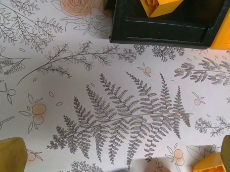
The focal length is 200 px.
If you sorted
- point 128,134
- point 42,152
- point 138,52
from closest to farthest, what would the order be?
1. point 42,152
2. point 128,134
3. point 138,52

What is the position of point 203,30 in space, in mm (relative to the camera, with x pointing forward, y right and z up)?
(209, 97, 61)

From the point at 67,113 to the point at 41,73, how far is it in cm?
4.9

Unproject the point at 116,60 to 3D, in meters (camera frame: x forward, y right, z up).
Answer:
(0.224, 0.001, 0.030)

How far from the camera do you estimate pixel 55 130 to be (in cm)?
19.4

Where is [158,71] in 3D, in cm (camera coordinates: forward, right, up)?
(23.5, 5.2, 1.8)

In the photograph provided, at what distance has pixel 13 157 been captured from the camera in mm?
88

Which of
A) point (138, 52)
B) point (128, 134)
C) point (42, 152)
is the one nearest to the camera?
point (42, 152)

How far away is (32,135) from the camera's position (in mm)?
188

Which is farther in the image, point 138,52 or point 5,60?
point 138,52

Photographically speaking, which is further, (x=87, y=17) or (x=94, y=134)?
(x=87, y=17)

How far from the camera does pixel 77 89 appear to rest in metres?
0.207

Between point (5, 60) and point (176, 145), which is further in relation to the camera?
point (176, 145)

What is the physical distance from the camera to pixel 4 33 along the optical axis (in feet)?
0.654

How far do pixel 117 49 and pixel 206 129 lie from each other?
0.474 ft

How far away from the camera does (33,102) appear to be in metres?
0.194

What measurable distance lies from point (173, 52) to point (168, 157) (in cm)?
12.5

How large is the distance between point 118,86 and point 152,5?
10.5 centimetres

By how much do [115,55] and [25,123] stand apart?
11.5cm

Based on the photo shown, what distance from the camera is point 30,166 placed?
0.183m

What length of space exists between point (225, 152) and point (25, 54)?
0.624 feet

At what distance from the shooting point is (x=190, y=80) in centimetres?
24.4

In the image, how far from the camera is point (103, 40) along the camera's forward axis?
0.225 metres
